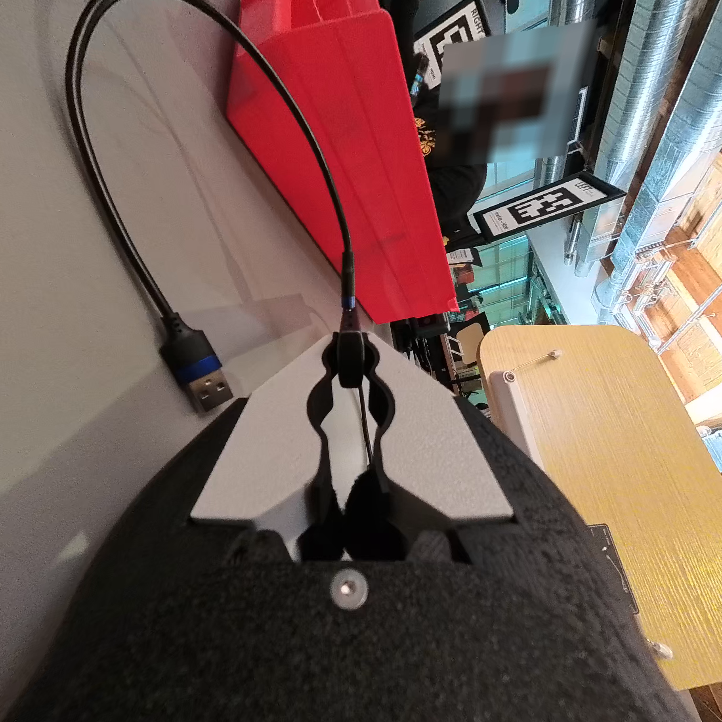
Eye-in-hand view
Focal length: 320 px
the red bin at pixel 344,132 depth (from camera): 19.9 centimetres
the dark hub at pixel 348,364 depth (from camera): 11.3 centimetres
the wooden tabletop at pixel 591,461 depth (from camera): 33.1 centimetres
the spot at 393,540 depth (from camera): 16.7 centimetres
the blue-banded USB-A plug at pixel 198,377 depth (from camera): 11.2 centimetres
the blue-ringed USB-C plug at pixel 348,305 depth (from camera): 14.3 centimetres
